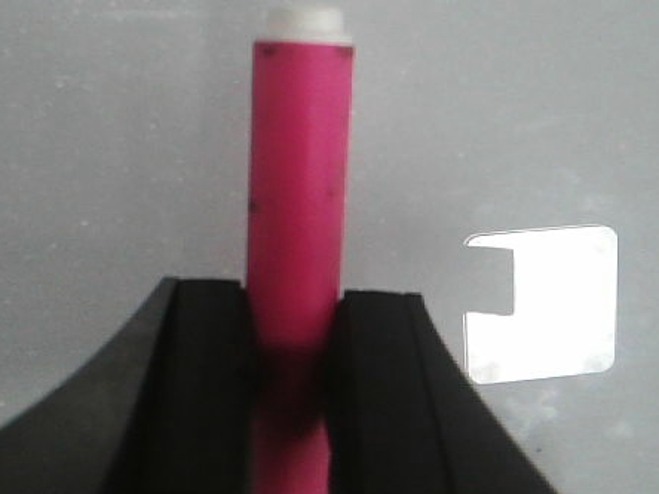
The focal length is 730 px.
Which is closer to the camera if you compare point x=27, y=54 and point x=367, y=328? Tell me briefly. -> That's point x=367, y=328.
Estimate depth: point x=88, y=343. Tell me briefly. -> I'd say 152 millimetres.
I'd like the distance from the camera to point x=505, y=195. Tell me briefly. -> 156 millimetres or so.
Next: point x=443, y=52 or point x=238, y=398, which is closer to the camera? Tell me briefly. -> That would be point x=238, y=398.
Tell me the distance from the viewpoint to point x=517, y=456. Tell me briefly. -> 84 millimetres.
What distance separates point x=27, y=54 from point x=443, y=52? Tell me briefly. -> That's roughly 82 millimetres.
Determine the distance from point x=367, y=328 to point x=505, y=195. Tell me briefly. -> Best guess: 65 millimetres.
